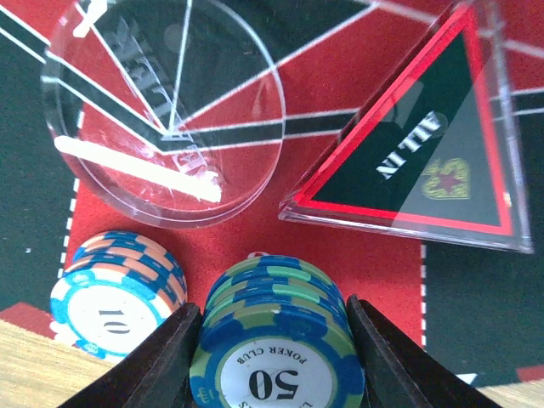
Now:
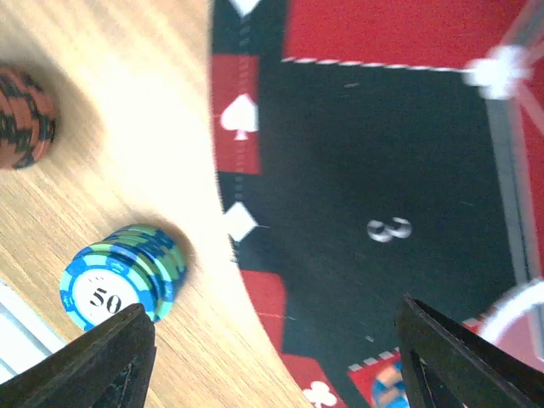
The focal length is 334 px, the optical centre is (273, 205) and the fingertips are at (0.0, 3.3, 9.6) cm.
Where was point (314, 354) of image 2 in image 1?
[15, 299]
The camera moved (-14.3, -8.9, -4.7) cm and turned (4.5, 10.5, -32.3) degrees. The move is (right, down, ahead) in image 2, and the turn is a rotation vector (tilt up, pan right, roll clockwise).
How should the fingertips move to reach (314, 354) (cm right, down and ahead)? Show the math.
In image 1: (15, 299)
Lens distortion: small
With the camera's turn undone = (15, 299) rotated by (-4.5, -10.5, 32.3) degrees = (-123, 143)
Disparity in x = -123 - 314 = -437 px
Pixels from centre = -123 - 273 = -396 px
Depth = (focal length * move right - pixels from centre * move ahead) / disparity = (334 * (-14.3) - (-396) * (-4.7)) / (-437) = (-4776.2 - 1861.2) / (-437) = -6637.4 / (-437) = 15.2 cm
Right of the camera = (x - centre x) * depth / focal length = (314 - 273) * 15.2 / 334 = 1.9 cm
Down from the camera = (y - centre y) * depth / focal length = (354 - 205) * 15.2 / 334 = 6.8 cm
From the fingertips = (right, down, depth) - fingertips = (1.9, 6.8, 15.2) - (0.0, 3.3, 9.6) = (1.9, 3.5, 5.6) cm
Between the fingers? no
